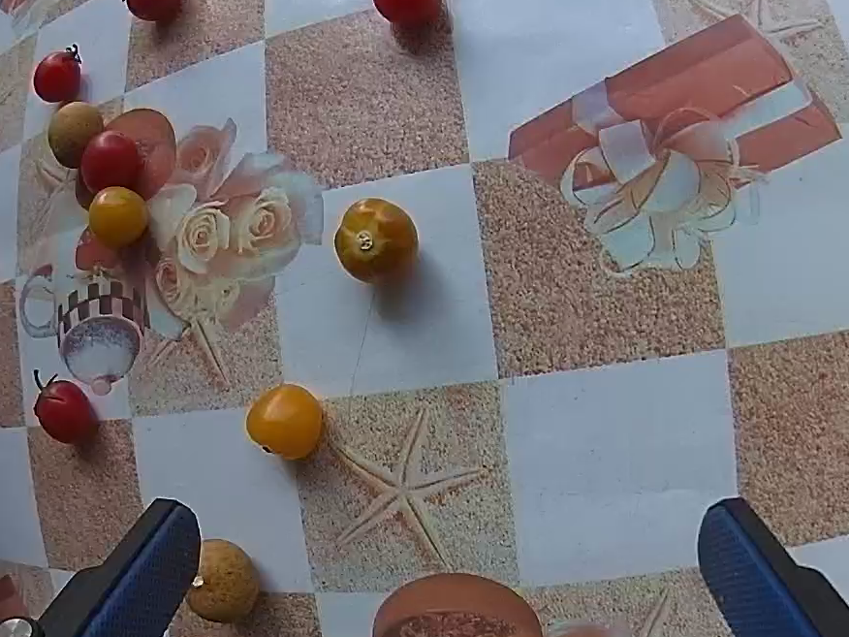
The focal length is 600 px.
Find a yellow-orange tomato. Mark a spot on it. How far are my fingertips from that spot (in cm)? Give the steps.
Where the fingertips would meet: at (451, 499), depth ≈ 12.9 cm
Yellow-orange tomato: at (286, 415), depth ≈ 16.4 cm
Ahead = object depth − fingertip depth = 16.4 − 12.9 = 3.5 cm
Right of the fingertips ≈ -4.7 cm
Down from the fingertips ≈ -1.4 cm
Distance = √(ahead² + right² + down²) = √(3.5² + (-4.7)² + (-1.4)²) = 6.0 cm
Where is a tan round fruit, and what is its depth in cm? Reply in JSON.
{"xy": [227, 586], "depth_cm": 15.9}
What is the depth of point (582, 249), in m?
0.16
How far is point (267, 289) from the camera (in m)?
0.18
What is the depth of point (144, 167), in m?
0.20
